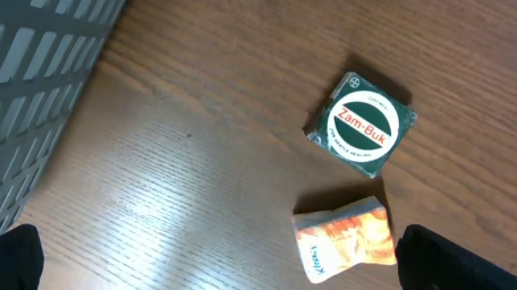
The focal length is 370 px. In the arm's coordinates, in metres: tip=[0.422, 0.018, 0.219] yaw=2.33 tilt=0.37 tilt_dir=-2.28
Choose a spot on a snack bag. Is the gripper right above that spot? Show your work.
Snack bag: pixel (342, 235)
Going straight down, the gripper lands at: (224, 132)
Offset right in the image ≈ 0.094 m
Offset up in the image ≈ -0.075 m
Image right, in the arm's axes = (cos(yaw), sin(yaw)) = (cos(2.33), sin(2.33)) = (-0.688, 0.725)
Image up, in the arm's axes = (-sin(yaw), cos(yaw)) = (-0.725, -0.688)
Move = offset right · image right + offset up · image up = 0.094 · (-0.688, 0.725) + (-0.075) · (-0.725, -0.688) = (-0.010, 0.120) m
Target = tip + move = (0.422, 0.018) + (-0.010, 0.120) = (0.412, 0.138) m
Length of the move = √((-0.010)² + 0.120²) = 0.120 m
Lined up (within 0.02 m)? 0.120 ≥ 0.02, so no
